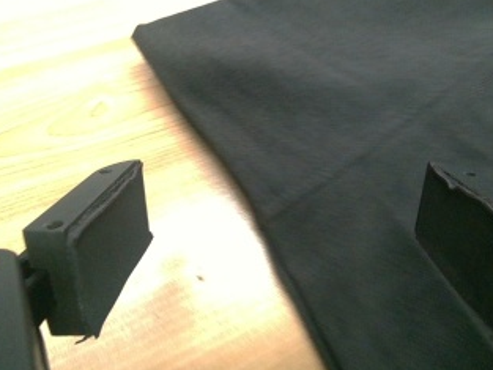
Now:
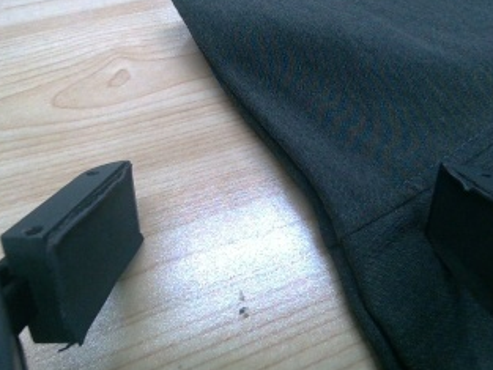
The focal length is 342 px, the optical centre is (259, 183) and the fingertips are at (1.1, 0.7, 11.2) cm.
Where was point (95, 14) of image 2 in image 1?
[75, 55]
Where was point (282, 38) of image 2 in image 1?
[222, 73]
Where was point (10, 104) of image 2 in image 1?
[15, 135]
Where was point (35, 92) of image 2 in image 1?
[33, 123]
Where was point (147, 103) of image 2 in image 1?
[122, 128]
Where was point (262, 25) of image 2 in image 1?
[206, 63]
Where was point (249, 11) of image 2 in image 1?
[196, 53]
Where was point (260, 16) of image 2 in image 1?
[205, 56]
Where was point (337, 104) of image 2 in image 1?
[267, 120]
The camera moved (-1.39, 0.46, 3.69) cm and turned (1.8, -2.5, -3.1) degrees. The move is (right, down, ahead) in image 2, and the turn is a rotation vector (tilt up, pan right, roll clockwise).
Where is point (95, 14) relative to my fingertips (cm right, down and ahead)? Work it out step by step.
In image 1: (75, 55)
Lens distortion: small
With the camera's turn undone = (75, 55) rotated by (-1.8, 2.5, 3.1) degrees = (102, 61)
Shift in y = 61 − 14 = 47 px
Pixels from centre = 61 − 183 = -122 px
Depth = (focal length × move down − pixels from centre × move ahead) / shift = (342 × 0.46 − (-122) × 3.69) / 47 = (157.32 − (-450.18)) / 47 = 607.5 / 47 = 12.9 cm
Right of the camera = (x − centre x) × depth / focal length = (95 − 259) × 12.9 / 342 = -6.2 cm
Down from the camera = (y − centre y) × depth / focal length = (14 − 183) × 12.9 / 342 = -6.4 cm
From the fingertips = (right, down, depth) − fingertips = (-6.2, -6.4, 12.9) − (1.1, 0.7, 11.2) = (-7.3, -7.1, 1.7) cm
Would closing now pinch that exact spot? no
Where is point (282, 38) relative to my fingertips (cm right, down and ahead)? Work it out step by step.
In image 1: (222, 73)
Lens distortion: small
With the camera's turn undone = (222, 73) rotated by (-1.8, 2.5, 3.1) degrees = (243, 84)
Shift in y = 84 − 38 = 46 px
Pixels from centre = 84 − 183 = -99 px
Depth = (focal length × move down − pixels from centre × move ahead) / shift = (342 × 0.46 − (-99) × 3.69) / 46 = (157.32 − (-365.31)) / 46 = 522.63 / 46 = 11.4 cm
Right of the camera = (x − centre x) × depth / focal length = (282 − 259) × 11.4 / 342 = 0.8 cm
Down from the camera = (y − centre y) × depth / focal length = (38 − 183) × 11.4 / 342 = -4.8 cm
From the fingertips = (right, down, depth) − fingertips = (0.8, -4.8, 11.4) − (1.1, 0.7, 11.2) = (-0.3, -5.5, 0.2) cm
Would closing now pinch that exact spot? no
